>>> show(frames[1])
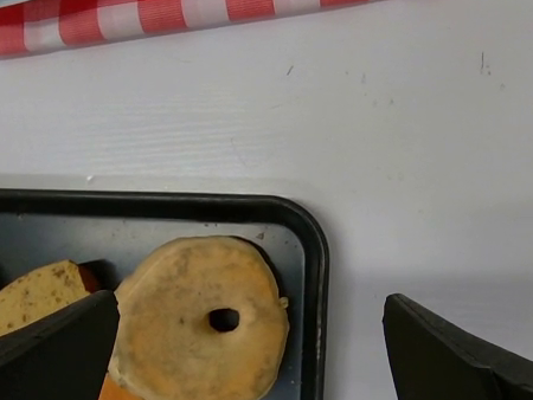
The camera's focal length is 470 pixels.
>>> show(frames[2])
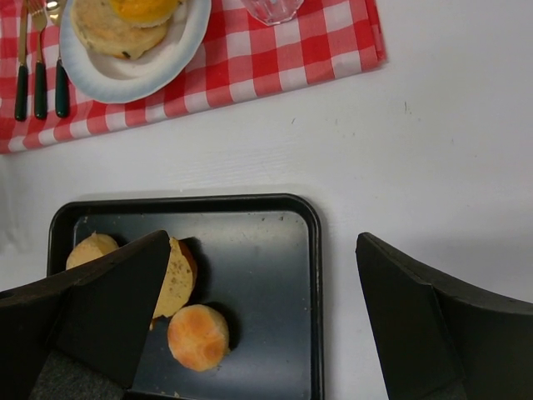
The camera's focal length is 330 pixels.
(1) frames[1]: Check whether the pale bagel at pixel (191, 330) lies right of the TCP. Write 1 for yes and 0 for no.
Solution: 0
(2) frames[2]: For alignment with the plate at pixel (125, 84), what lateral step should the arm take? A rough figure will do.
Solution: 17cm to the left
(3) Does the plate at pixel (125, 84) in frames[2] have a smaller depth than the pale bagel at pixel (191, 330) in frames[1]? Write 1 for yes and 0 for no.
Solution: 0
